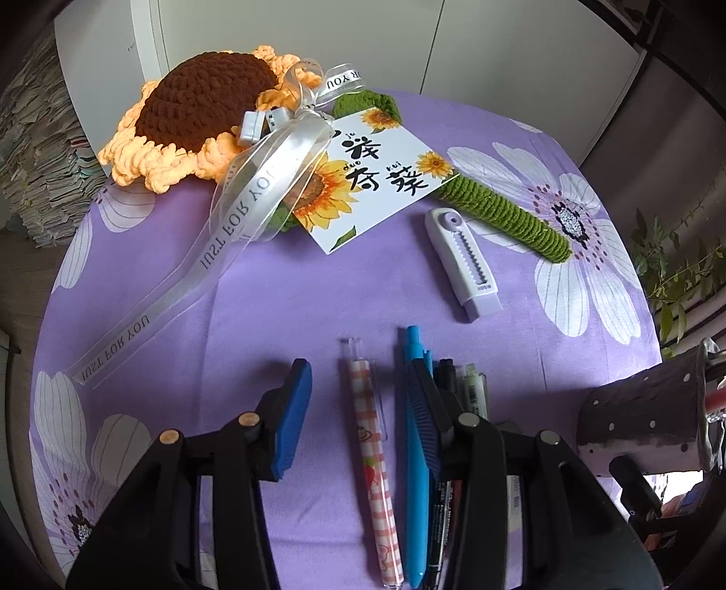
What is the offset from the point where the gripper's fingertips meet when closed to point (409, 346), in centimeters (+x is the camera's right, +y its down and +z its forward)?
(2.3, -1.0, 0.6)

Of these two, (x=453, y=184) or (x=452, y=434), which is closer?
(x=452, y=434)

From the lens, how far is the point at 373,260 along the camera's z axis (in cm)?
16.4

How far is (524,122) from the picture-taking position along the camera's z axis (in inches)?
19.51

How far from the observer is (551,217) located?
0.212m

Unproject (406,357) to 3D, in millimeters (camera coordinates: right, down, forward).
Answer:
(21, 30, 136)

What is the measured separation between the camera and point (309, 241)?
165 millimetres

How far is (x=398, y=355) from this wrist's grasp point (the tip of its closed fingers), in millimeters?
20

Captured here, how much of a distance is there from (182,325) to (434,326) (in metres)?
0.142

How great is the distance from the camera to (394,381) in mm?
133

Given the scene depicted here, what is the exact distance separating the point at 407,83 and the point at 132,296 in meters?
0.573

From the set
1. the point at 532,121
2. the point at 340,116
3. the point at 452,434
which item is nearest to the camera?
the point at 452,434

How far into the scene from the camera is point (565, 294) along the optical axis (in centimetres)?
17.4

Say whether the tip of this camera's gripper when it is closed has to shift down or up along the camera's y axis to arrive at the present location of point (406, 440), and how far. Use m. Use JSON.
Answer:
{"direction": "down", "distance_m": 0.034}

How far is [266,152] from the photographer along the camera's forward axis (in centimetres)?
11.9

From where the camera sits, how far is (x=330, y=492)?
0.105 metres

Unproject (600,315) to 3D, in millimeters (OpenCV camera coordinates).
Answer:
(199, 16, 171)

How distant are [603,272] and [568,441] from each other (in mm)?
168

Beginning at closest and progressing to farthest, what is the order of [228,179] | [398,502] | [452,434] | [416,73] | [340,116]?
[452,434] < [398,502] < [228,179] < [340,116] < [416,73]

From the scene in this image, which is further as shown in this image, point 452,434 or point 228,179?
point 228,179

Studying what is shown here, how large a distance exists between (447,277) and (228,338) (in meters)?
0.130

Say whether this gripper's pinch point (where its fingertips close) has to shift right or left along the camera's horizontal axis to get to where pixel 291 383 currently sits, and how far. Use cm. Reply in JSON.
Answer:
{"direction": "left", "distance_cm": 2.7}

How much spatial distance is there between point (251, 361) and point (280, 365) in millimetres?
16

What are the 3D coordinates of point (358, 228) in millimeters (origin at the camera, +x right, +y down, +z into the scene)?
(-3, -36, 145)

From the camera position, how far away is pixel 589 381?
143 millimetres

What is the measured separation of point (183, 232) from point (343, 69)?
0.182 m

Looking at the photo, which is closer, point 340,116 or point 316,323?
point 316,323
